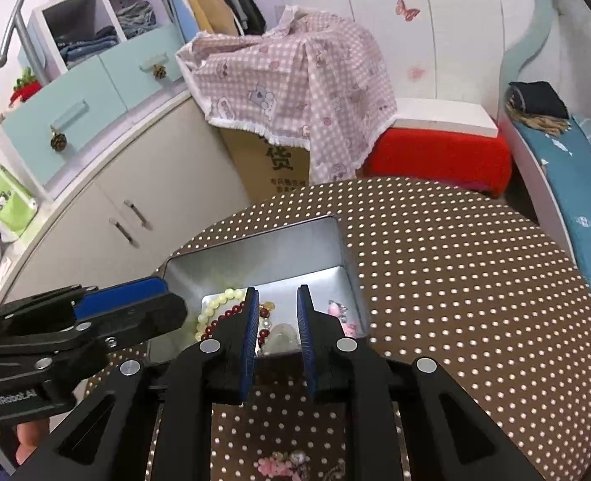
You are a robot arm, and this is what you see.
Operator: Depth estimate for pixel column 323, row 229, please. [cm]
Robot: Its depth is about 19.3 cm.
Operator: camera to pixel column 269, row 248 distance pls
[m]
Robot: Roughly 0.202 m from the viewpoint.
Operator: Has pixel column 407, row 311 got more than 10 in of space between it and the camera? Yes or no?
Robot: No
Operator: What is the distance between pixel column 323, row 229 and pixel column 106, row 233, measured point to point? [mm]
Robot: My estimate is 651 mm.
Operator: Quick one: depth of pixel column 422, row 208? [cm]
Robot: The depth is 25.5 cm.
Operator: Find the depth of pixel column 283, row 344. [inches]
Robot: Looks like 7.4 in.
